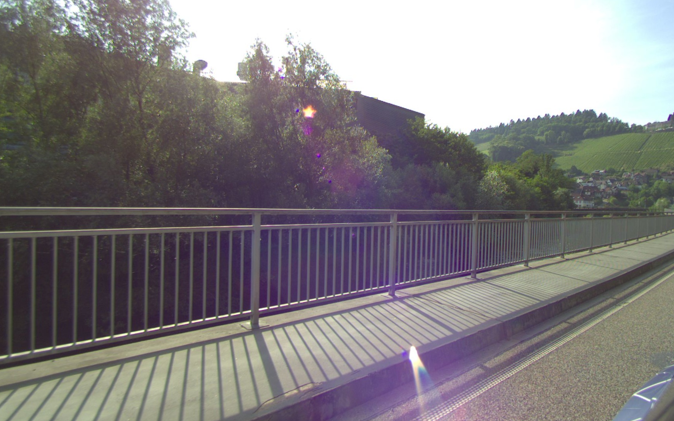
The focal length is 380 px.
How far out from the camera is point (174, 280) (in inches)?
880

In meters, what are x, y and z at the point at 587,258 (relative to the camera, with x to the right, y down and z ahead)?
(6.42, 1.17, 9.71)

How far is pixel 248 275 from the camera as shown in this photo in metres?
22.1

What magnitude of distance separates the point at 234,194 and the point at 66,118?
8503mm

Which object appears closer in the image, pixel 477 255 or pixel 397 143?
pixel 477 255

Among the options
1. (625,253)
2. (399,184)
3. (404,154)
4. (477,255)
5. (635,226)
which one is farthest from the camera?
(404,154)

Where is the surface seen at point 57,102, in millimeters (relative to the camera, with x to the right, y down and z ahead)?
(-13242, -4930, 18121)

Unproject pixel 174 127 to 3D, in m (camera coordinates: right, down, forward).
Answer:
(-6.97, -3.42, 16.34)

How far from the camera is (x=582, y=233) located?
35.2ft

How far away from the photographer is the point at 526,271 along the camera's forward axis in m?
7.52

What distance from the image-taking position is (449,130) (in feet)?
177

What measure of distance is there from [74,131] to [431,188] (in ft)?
99.1

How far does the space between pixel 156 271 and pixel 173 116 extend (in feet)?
40.0

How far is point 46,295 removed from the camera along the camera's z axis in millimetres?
19360

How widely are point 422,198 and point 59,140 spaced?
95.9 feet

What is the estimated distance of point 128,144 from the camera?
669 inches

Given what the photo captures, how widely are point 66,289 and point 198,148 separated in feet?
27.6

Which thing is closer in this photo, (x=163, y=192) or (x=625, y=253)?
(x=625, y=253)

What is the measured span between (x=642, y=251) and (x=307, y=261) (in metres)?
20.8

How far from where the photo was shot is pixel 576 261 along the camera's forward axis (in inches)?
358

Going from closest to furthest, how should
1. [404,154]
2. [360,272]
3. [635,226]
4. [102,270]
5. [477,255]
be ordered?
[477,255]
[635,226]
[102,270]
[360,272]
[404,154]

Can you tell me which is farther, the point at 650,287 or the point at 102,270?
the point at 102,270

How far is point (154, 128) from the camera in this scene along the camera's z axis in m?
16.1
